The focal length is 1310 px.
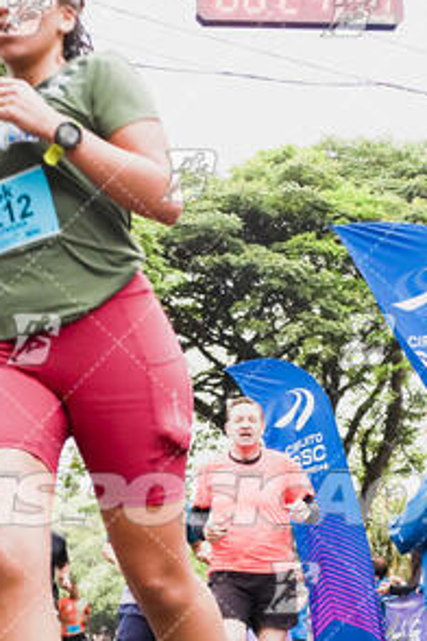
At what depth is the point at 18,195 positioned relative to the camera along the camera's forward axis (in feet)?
7.28

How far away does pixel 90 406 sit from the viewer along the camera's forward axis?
7.00 ft

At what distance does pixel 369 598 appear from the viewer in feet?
27.1

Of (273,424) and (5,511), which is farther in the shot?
(273,424)

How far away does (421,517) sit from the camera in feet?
19.2

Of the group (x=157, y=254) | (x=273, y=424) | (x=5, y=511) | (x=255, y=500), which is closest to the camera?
(x=5, y=511)

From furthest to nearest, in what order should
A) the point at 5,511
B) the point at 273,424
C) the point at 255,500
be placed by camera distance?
1. the point at 273,424
2. the point at 255,500
3. the point at 5,511

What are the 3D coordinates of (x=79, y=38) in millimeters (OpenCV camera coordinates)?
(-251, -527, 2466)

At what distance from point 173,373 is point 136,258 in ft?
0.76

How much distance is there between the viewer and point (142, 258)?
2.29 meters

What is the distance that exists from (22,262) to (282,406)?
7.35m

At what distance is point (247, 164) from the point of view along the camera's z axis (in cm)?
2572

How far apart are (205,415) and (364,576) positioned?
1534cm

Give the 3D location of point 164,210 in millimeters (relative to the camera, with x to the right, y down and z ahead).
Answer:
(-83, -186, 2230)

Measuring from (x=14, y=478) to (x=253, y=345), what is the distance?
21.8 m

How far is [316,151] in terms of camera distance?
85.7 ft

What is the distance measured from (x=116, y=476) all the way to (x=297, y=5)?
8961mm

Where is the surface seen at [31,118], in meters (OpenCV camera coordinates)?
(-0.29, -0.32, 2.11)

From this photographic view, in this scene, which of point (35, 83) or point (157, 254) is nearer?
point (35, 83)

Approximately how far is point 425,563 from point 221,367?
58.6 feet

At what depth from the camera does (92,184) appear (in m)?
2.21

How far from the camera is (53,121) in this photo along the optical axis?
212 centimetres

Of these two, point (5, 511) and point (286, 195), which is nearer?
point (5, 511)
